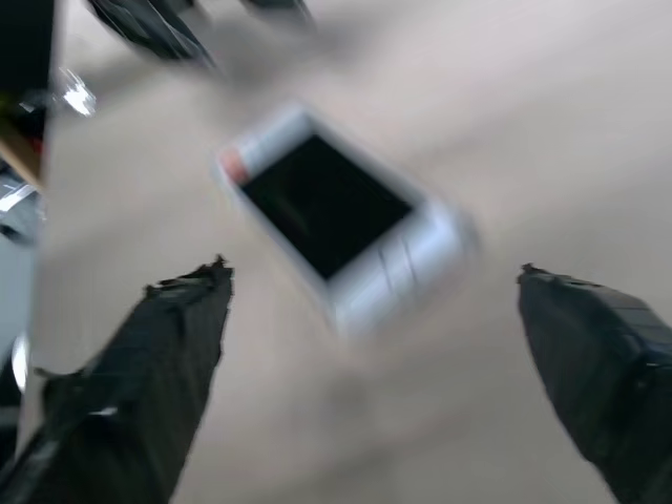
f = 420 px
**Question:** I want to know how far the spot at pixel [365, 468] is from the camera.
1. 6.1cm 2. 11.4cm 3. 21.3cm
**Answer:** 2. 11.4cm

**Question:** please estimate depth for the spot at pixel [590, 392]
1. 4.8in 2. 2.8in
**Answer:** 2. 2.8in

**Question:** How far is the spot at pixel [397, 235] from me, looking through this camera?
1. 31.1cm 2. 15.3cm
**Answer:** 2. 15.3cm

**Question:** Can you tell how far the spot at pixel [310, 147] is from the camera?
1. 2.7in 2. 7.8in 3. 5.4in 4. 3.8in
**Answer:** 2. 7.8in

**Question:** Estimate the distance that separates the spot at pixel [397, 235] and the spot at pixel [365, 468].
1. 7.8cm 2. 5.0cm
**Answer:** 1. 7.8cm

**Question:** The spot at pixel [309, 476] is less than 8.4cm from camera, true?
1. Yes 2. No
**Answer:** 2. No

